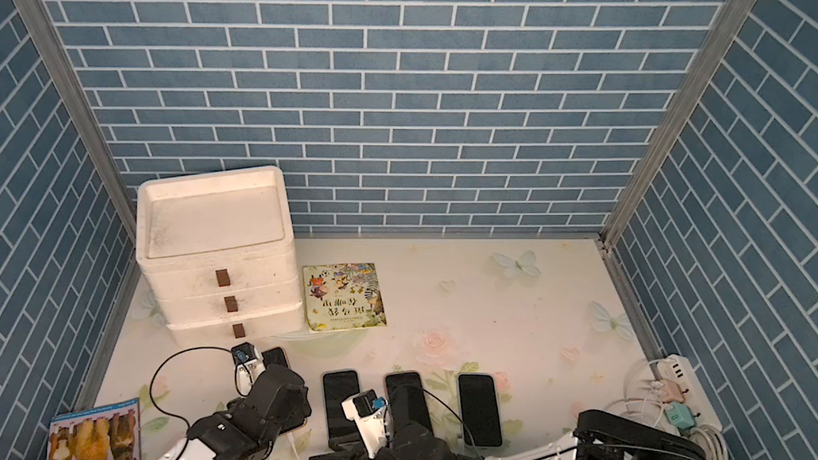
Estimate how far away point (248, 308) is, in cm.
97.0
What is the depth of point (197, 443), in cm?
58.0
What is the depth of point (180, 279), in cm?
87.5
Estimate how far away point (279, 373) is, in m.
0.674
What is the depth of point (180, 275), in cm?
86.8
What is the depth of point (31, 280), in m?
0.858
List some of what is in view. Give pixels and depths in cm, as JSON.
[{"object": "green picture book", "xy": [344, 296], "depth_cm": 111.4}]
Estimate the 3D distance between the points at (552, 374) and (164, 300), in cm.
77.0
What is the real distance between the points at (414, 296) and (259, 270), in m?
0.386
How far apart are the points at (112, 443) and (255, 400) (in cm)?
42.0
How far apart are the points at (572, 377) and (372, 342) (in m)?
0.408
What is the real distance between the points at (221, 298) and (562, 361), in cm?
69.7
